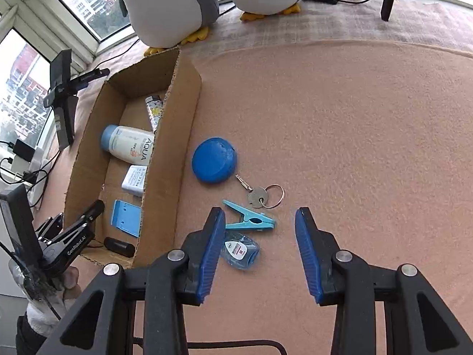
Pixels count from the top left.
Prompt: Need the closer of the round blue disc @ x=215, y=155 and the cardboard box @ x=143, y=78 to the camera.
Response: round blue disc

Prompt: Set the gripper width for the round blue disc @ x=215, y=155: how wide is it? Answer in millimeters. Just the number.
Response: 50

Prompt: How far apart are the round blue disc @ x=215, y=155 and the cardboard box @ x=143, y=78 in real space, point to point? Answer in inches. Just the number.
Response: 7.3

